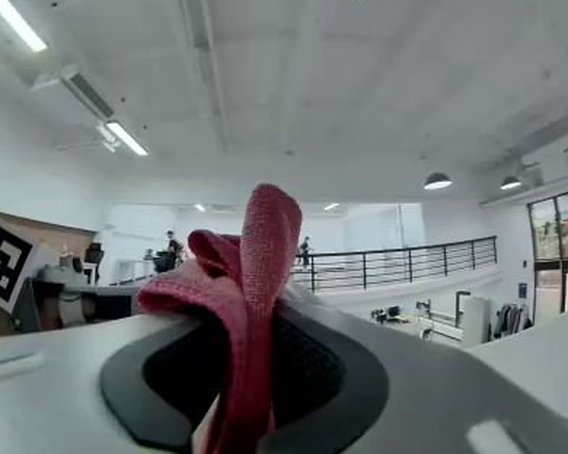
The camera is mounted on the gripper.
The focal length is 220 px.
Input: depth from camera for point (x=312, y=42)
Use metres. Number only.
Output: 2.04
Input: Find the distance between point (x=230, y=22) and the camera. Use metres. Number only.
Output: 1.70
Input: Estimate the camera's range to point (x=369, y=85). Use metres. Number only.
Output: 2.69
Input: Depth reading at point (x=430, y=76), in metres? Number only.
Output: 2.41
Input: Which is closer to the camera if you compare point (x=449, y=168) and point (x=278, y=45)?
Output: point (x=278, y=45)
